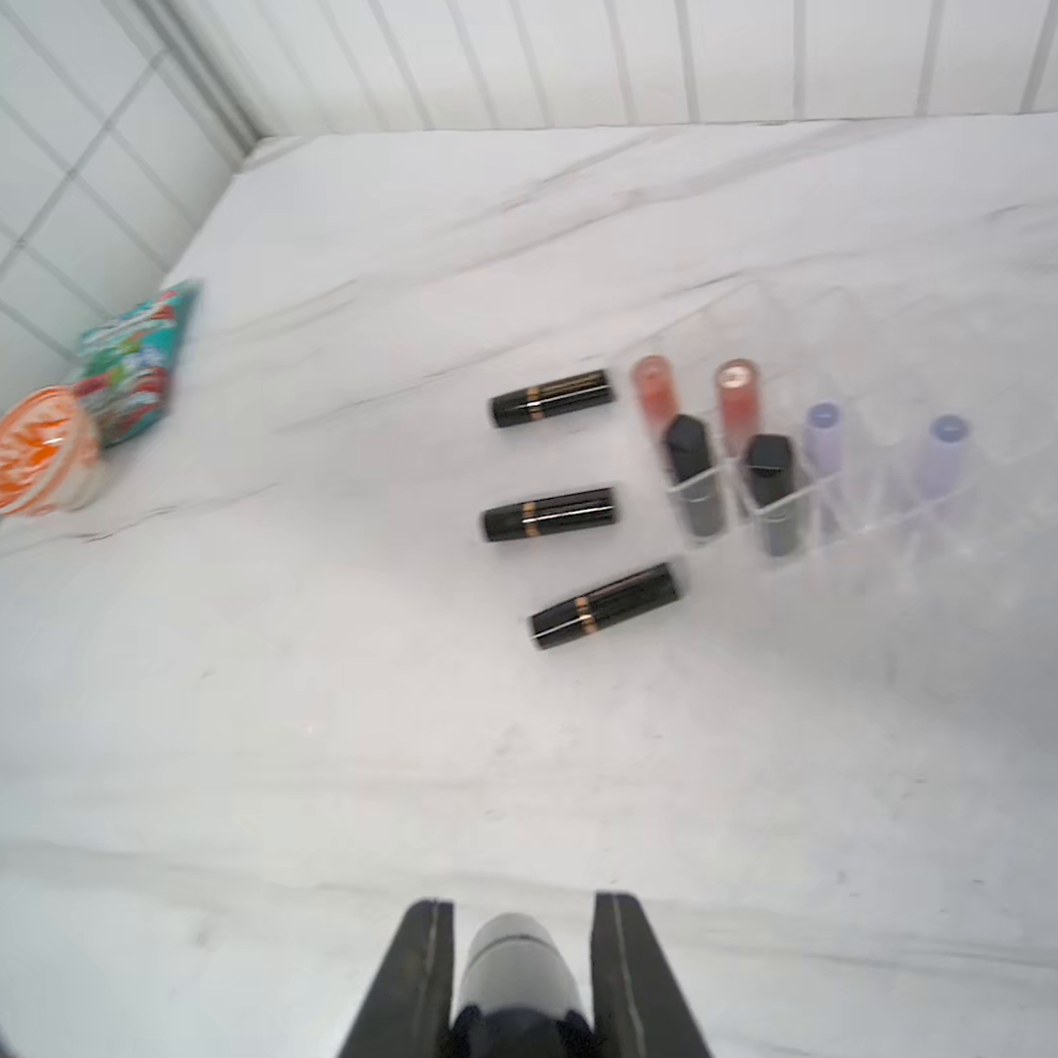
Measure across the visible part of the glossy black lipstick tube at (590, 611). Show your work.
True size ≈ 7.9 cm
Edges: (532, 634), (674, 579)
Size in pixels = √((674 - 532)² + (634 - 579)²) = 152 px
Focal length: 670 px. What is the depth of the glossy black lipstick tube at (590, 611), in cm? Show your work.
Depth = focal length · true size / size in pixels = 670 · 7.9 / 152 = 34.8 cm
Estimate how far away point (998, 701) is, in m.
0.280
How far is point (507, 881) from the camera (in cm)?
32.3
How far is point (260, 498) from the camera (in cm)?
49.9
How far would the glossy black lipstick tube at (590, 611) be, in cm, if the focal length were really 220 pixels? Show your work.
Depth = focal length · true size / size in pixels = 220 · 7.9 / 152 = 11.4 cm
